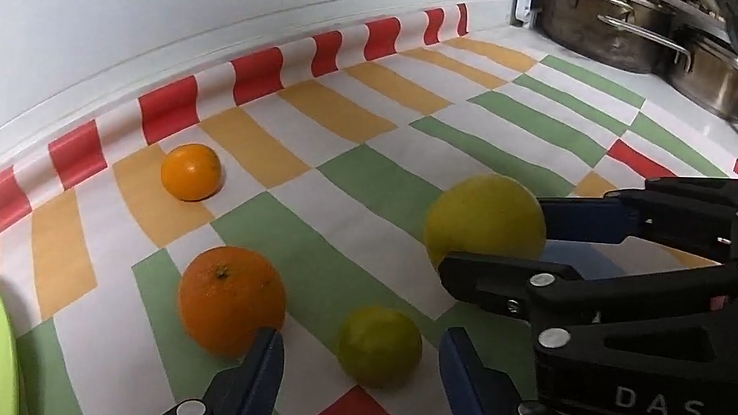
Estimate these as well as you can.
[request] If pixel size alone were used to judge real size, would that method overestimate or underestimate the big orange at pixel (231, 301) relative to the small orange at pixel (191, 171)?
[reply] overestimate
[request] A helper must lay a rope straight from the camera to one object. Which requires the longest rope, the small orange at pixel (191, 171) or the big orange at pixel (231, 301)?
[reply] the small orange
